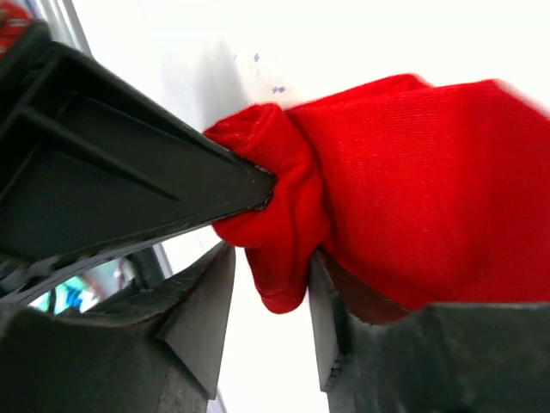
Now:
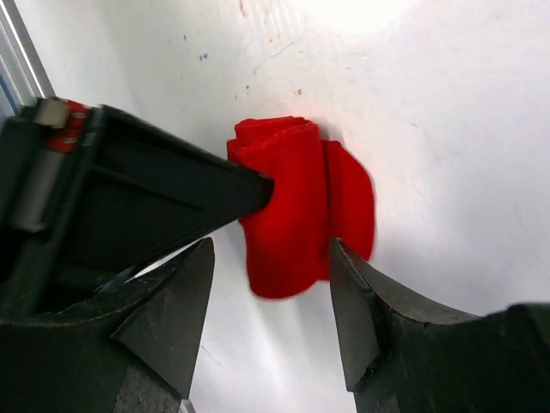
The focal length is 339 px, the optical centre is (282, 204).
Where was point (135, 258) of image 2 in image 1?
moved
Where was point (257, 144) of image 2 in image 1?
moved
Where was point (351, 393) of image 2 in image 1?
on the gripper
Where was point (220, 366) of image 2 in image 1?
[249, 380]
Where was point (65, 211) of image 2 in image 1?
moved
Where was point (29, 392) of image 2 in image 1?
on the gripper
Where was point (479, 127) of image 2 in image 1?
out of view
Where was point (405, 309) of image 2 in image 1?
on the gripper
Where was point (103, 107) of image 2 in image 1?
moved
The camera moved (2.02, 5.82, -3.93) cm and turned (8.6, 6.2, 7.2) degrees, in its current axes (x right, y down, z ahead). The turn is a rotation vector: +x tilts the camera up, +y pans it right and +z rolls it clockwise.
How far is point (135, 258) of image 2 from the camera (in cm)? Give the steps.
In image 1: it moved, so can't triangulate
Estimated depth ≈ 12.9 cm
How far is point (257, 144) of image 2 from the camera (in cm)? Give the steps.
In image 1: it moved, so can't triangulate
Estimated depth ≈ 15.6 cm
